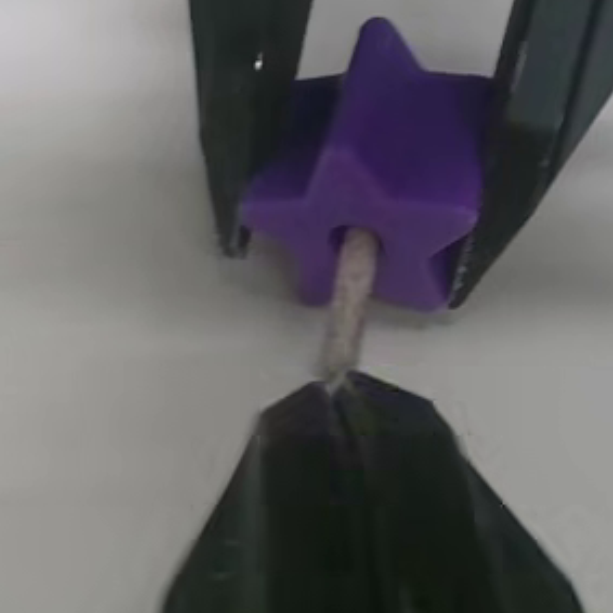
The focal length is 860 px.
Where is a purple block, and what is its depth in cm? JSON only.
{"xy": [371, 180], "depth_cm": 10.5}
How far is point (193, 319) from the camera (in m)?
0.128
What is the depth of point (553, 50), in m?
0.104
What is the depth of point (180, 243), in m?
0.137
